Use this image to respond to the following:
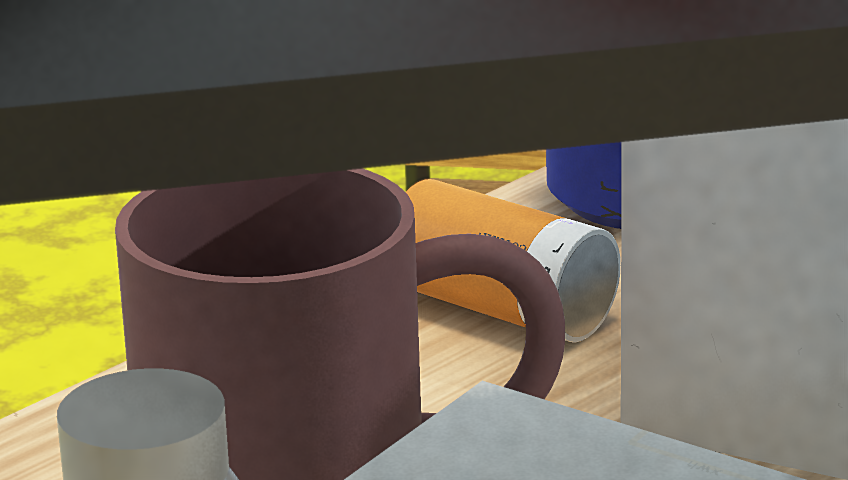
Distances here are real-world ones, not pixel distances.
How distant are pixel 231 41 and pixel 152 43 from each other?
0.010 m

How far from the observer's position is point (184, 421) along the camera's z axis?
45.7 centimetres

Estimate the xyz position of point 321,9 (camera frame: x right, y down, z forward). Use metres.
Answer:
(-0.014, -0.031, 0.347)

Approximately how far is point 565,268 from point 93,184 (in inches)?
15.56

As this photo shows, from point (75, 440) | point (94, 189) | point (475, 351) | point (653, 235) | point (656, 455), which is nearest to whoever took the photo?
point (94, 189)

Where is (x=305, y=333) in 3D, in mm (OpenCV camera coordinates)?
(-27, 21, 588)

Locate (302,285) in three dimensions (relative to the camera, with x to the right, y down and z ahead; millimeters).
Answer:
(-27, 10, 583)

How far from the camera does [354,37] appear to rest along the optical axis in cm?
33.7

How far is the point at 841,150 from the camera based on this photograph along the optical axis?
2.034 feet

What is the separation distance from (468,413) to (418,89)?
0.673 ft

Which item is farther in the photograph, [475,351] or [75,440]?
[475,351]

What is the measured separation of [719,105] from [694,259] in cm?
31.6

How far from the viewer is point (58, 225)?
2.414m

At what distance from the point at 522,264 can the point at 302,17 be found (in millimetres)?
283

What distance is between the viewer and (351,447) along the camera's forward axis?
605 millimetres

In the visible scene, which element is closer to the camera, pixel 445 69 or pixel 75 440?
pixel 445 69

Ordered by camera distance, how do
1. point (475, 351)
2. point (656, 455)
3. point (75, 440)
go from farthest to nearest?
1. point (475, 351)
2. point (656, 455)
3. point (75, 440)

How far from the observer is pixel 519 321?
72.7cm

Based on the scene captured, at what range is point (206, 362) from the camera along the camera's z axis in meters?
0.592

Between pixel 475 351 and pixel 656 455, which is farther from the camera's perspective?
pixel 475 351

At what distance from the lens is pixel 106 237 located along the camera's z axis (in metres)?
2.387

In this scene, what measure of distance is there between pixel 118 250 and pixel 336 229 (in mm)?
64

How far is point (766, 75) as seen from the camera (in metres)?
0.337
